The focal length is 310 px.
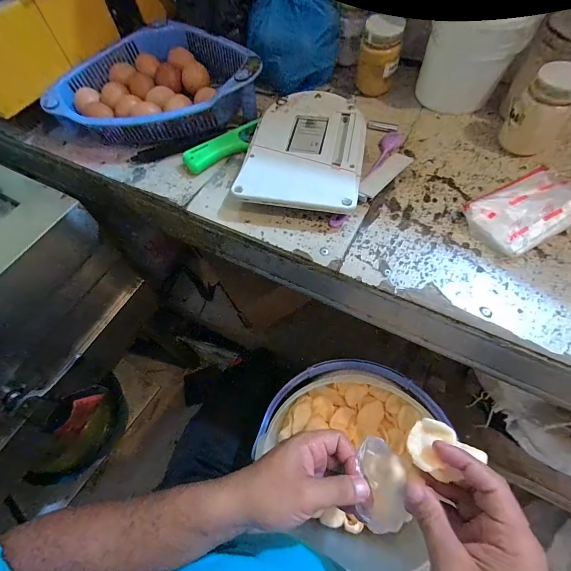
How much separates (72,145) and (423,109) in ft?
1.762

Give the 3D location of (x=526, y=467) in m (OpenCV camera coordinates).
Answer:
(0.468, 0.355, 0.596)

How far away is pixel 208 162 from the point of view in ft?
1.411

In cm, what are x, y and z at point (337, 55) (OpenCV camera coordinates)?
(8.9, -39.2, 54.5)

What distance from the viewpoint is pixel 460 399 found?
2.088 ft

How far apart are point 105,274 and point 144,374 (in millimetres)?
590

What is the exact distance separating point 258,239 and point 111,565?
1.102 ft

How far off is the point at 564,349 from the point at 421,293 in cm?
13.1

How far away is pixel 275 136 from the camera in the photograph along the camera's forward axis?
41.5 centimetres

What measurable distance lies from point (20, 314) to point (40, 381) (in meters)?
0.138

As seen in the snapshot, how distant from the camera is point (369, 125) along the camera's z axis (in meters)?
0.458

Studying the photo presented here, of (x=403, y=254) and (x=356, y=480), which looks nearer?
(x=356, y=480)

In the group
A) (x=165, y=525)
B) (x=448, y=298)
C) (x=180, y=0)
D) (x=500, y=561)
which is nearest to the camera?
(x=500, y=561)

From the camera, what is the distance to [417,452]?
260 mm

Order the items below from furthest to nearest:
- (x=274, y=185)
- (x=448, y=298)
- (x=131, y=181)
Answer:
(x=131, y=181)
(x=274, y=185)
(x=448, y=298)

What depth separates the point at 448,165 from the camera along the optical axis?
419 mm

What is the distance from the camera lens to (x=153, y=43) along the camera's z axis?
0.512 meters

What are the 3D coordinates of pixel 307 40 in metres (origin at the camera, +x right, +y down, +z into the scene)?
(0.033, -0.362, 0.470)

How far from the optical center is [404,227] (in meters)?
0.370

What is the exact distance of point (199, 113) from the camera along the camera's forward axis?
43.0 centimetres

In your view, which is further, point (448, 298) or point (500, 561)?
point (448, 298)

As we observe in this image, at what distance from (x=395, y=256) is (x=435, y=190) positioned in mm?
120

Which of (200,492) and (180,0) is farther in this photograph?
(180,0)
